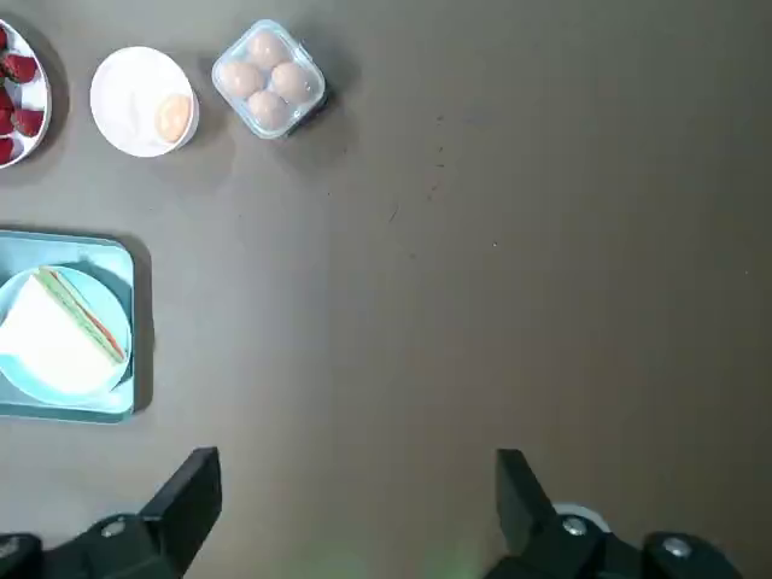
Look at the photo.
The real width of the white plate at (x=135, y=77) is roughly 11.8cm.
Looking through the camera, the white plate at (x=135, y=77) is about 54.7cm away.
